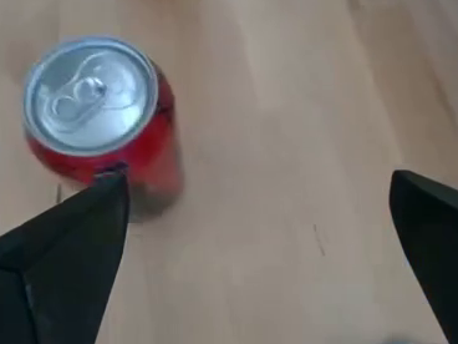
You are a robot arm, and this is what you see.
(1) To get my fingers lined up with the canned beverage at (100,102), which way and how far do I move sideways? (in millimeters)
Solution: left by 59 millimeters
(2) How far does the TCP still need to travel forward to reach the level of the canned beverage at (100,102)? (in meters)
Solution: 0.060 meters
